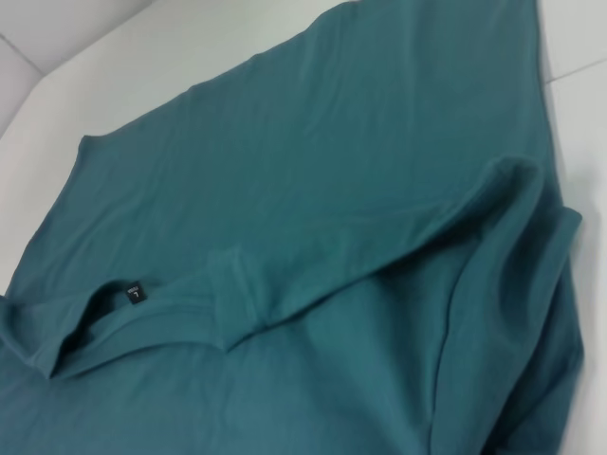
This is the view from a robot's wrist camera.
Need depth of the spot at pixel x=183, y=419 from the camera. I'd estimate 32.4 cm.
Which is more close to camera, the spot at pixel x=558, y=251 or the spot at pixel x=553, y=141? The spot at pixel x=558, y=251 is nearer the lens.
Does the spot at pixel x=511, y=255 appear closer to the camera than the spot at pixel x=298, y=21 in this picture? yep
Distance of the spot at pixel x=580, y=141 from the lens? Roughly 28.6 cm from the viewpoint.
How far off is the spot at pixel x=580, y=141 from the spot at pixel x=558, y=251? They're about 6.7 cm apart.
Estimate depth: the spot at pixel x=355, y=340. It's 28.2 cm away.
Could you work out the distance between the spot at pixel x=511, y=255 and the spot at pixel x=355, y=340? I'd say 8.4 cm.
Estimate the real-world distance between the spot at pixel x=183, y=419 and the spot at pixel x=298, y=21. The distance is about 41.9 cm.
